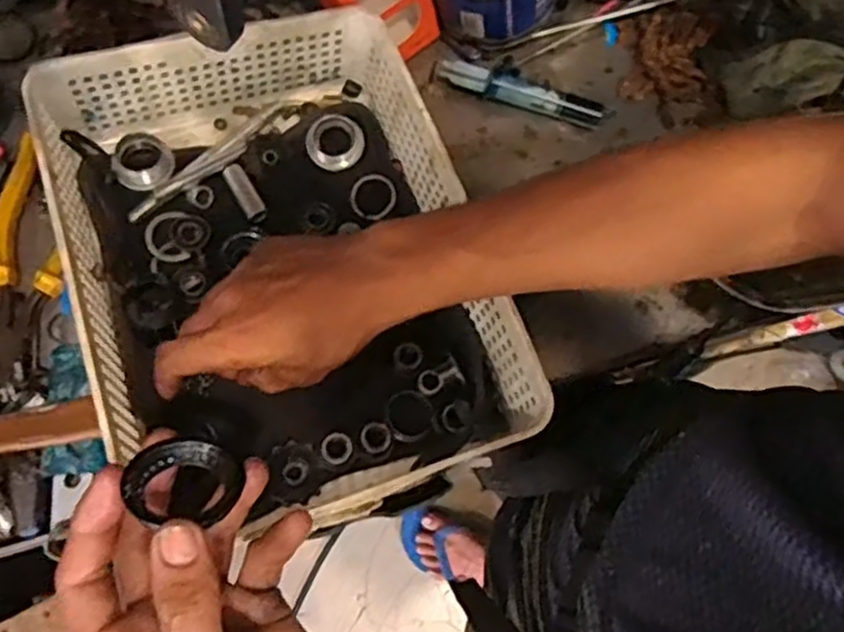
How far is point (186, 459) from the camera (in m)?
0.310
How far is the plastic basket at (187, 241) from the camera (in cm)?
49.8
